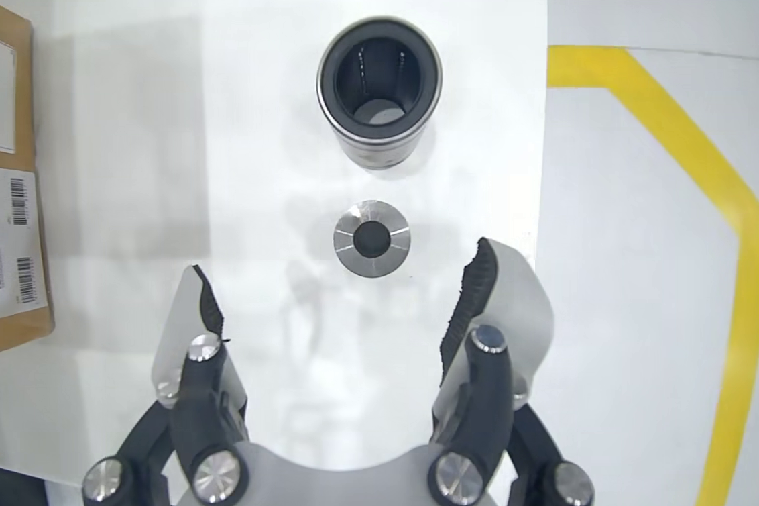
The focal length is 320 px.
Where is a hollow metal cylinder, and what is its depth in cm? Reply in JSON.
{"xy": [379, 70], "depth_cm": 15.5}
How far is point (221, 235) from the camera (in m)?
0.219
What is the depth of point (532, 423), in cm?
8.1
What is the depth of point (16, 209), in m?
0.211
